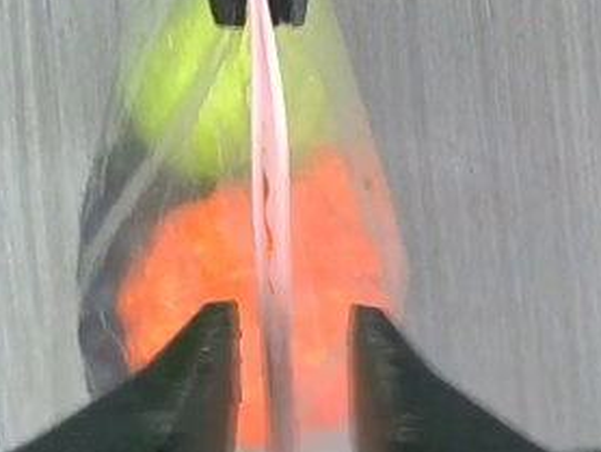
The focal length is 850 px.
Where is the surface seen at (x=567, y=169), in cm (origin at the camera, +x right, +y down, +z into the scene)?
(15.2, -3.2, 48.0)

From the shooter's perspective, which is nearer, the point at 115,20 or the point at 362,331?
the point at 362,331

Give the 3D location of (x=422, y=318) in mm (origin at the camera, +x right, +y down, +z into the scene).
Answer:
(66, 50, 460)

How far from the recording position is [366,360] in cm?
11.4

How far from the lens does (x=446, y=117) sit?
1.526 ft

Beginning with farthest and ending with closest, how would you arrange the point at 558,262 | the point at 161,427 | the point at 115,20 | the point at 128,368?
1. the point at 558,262
2. the point at 115,20
3. the point at 128,368
4. the point at 161,427

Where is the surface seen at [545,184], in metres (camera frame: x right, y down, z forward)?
(0.139, -0.023, 0.477)

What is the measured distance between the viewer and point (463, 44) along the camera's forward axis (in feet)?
1.54

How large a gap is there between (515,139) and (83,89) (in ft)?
0.77

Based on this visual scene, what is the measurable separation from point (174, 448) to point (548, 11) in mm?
448

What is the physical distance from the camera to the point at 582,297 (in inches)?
18.90

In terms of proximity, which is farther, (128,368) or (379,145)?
(379,145)

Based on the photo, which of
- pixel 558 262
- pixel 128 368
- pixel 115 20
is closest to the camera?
pixel 128 368

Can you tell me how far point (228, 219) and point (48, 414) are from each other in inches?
8.69

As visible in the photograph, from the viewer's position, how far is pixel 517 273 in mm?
472

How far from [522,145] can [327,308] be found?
0.901ft

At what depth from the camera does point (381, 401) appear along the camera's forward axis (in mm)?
98

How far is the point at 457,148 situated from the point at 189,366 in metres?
0.38

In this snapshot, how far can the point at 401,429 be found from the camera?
0.292 feet

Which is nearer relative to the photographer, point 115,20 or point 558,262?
point 115,20

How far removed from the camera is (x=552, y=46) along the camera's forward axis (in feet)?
1.57

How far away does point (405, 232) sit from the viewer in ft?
1.50

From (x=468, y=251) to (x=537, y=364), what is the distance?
75 millimetres
